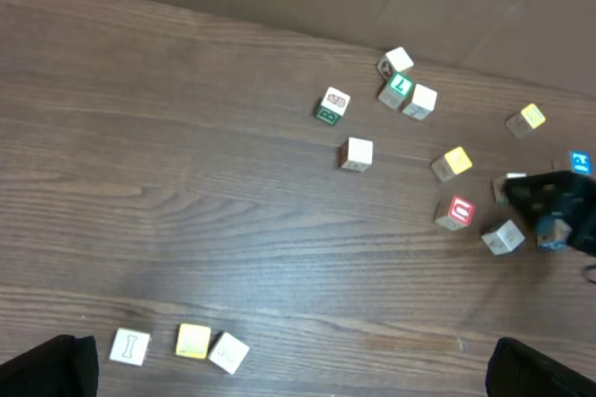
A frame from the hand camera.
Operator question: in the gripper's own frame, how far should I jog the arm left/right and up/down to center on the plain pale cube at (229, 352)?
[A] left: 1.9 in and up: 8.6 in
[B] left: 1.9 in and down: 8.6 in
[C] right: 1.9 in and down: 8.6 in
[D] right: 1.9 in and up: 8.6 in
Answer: [B] left: 1.9 in and down: 8.6 in
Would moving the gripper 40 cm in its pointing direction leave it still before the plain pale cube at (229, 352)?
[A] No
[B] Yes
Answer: [A] No
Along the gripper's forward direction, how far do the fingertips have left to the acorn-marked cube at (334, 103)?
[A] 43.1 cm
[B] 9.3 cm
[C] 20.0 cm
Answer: [A] 43.1 cm
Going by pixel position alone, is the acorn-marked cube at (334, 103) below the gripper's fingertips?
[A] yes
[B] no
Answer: [B] no
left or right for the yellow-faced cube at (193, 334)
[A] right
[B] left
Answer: [B] left
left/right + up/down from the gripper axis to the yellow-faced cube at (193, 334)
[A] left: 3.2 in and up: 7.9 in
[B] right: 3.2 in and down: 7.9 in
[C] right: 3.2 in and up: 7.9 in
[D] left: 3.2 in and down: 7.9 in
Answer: [D] left: 3.2 in and down: 7.9 in
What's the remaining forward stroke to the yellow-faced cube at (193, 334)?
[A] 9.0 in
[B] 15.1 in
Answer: [A] 9.0 in
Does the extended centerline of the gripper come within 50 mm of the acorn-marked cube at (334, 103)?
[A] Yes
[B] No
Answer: [B] No
